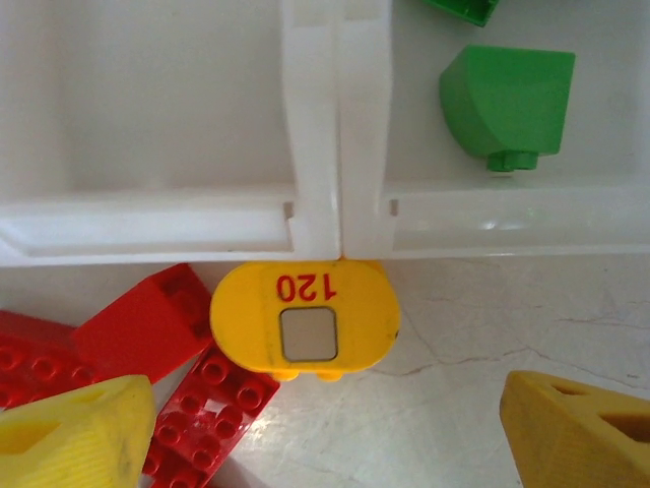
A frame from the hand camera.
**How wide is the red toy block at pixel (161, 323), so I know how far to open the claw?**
31 mm

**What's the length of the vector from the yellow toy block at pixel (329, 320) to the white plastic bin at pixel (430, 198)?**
51 mm

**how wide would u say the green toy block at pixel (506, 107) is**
40 mm

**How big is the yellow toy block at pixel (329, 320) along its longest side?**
63 mm

